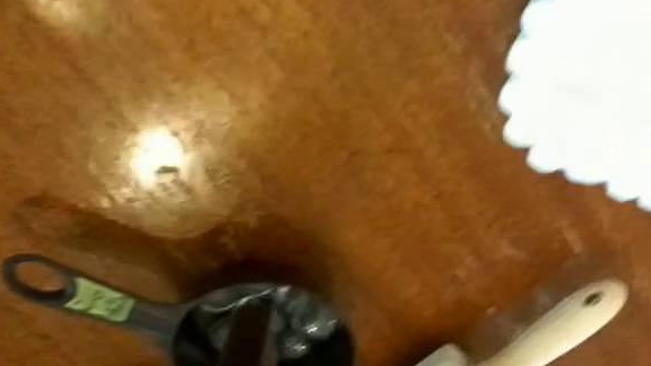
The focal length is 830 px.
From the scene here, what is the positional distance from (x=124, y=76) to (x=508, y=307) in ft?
0.788

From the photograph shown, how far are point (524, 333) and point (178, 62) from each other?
9.50 inches

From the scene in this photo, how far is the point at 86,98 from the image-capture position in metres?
0.379

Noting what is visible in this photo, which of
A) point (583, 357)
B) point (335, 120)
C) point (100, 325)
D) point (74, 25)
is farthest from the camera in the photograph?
point (583, 357)

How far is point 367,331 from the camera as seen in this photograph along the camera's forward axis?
453 millimetres

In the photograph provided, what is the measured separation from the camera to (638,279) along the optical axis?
0.465 meters

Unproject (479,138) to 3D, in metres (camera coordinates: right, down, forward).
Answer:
(0.077, -0.022, 0.414)

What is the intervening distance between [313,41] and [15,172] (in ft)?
0.494

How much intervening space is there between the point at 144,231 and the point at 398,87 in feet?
0.467

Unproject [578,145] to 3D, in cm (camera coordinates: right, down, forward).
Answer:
(11.3, -1.7, 37.3)

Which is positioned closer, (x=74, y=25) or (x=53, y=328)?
(x=74, y=25)

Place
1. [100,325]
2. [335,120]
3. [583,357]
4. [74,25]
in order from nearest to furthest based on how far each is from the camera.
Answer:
[74,25]
[335,120]
[100,325]
[583,357]

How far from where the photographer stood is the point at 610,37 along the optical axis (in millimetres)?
350

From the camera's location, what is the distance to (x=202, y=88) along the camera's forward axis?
384mm

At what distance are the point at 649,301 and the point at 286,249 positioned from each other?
0.707ft

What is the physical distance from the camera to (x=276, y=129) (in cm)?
39.7

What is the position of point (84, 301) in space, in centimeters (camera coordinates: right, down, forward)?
(-11.0, 5.4, 37.8)

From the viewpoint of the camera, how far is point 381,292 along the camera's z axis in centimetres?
44.4

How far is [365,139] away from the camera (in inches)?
15.98

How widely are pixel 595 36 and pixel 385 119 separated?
10.4 centimetres

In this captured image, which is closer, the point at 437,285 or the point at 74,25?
the point at 74,25

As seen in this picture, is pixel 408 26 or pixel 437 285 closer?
pixel 408 26

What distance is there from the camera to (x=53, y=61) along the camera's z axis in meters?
0.370
